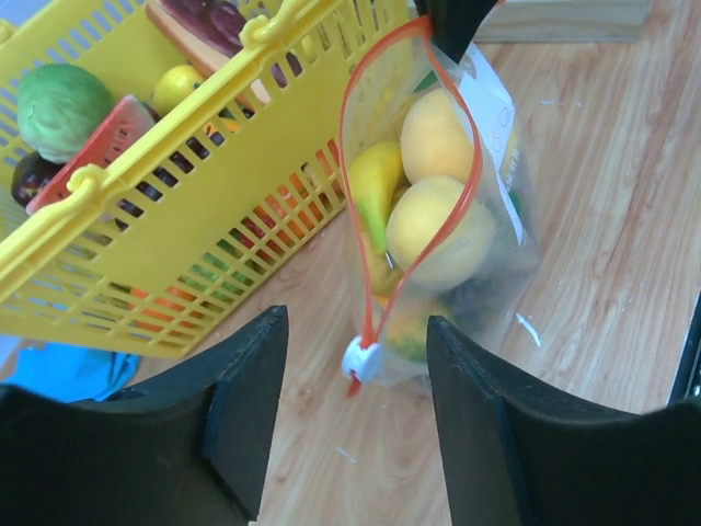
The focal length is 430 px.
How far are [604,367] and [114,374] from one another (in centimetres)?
49.5

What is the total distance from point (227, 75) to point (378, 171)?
12.0cm

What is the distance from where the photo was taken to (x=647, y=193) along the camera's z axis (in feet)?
1.284

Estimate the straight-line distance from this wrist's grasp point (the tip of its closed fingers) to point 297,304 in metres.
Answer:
0.321

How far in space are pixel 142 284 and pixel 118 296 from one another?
0.067 ft

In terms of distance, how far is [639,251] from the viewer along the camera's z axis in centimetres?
37.2

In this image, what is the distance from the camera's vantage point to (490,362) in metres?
0.099

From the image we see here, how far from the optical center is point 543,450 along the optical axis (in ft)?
0.185

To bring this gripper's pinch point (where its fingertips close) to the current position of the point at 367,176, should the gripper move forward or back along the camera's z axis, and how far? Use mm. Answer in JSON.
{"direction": "forward", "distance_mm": 104}

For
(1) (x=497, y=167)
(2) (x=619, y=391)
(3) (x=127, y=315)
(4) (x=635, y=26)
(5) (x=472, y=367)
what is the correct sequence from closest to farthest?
(5) (x=472, y=367)
(1) (x=497, y=167)
(2) (x=619, y=391)
(3) (x=127, y=315)
(4) (x=635, y=26)

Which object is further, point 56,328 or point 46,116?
point 46,116

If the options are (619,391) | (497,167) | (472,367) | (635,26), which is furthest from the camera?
(635,26)

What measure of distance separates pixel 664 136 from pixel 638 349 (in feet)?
0.713

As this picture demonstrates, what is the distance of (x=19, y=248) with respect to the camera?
0.263 metres

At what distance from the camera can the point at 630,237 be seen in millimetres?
380

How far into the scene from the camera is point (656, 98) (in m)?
0.431

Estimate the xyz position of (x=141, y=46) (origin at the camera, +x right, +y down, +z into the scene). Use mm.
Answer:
(-253, -259, 497)

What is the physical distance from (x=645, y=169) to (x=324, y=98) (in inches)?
12.14

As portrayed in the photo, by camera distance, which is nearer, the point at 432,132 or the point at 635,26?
the point at 432,132

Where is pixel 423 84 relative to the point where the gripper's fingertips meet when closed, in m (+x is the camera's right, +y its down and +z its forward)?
(0.041, -0.130, 0.112)

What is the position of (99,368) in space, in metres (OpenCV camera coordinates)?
(-0.286, 0.113, 0.469)

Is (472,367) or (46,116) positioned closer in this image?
(472,367)

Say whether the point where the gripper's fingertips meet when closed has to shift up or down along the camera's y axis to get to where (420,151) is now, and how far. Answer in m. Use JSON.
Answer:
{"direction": "up", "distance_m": 0.090}

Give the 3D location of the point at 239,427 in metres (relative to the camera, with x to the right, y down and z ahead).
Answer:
(-0.027, 0.037, 0.097)

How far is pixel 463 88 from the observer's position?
24.3cm

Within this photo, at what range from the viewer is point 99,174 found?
0.266 metres

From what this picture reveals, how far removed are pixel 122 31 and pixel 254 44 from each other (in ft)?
1.012
